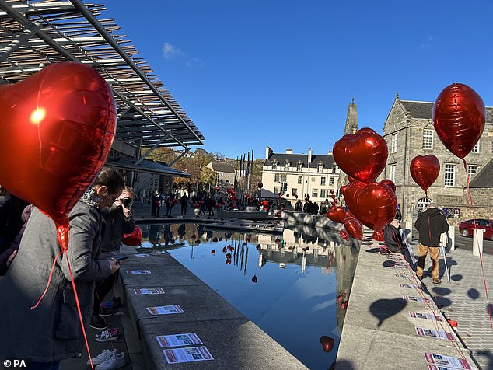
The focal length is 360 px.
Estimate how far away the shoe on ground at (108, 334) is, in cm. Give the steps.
Opposite edges: (95, 336), (119, 335)
Real span across the view ≈ 27.0 cm
Span in pixels = √((119 - 95)² + (336 - 335)²) = 24 px
Depth = focal length · real span / span in pixels = 360 · 27.0 / 24 = 405.0 cm
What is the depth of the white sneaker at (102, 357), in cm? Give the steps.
Opposite edges: (89, 364), (112, 349)
Real span across the view ≈ 26.2 cm
Span in pixels = √((112 - 89)² + (364 - 349)²) = 27 px
Depth = focal length · real span / span in pixels = 360 · 26.2 / 27 = 349.3 cm
